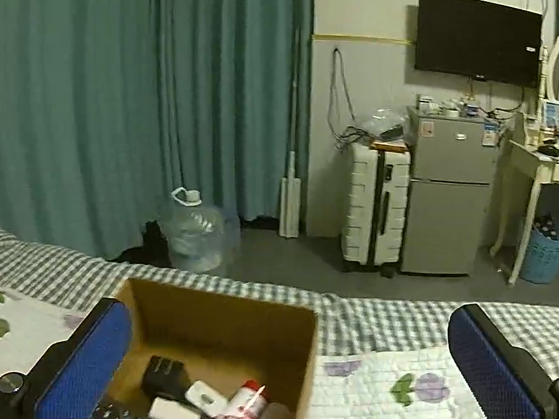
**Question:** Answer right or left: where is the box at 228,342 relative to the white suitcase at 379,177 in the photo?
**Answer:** left

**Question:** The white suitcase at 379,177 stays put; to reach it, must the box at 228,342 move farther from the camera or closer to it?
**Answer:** farther

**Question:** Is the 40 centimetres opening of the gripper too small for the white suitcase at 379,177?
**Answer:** Nope.

